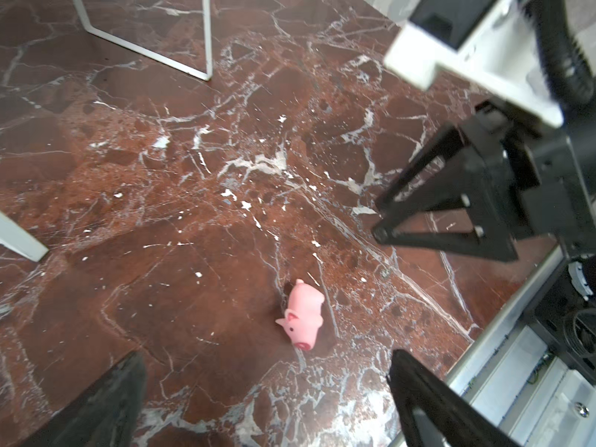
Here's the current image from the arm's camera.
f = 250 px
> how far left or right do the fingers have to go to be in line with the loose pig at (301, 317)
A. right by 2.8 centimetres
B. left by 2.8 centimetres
A
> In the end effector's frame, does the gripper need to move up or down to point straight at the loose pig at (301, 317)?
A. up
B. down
B
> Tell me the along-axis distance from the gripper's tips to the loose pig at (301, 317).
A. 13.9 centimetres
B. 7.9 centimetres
B
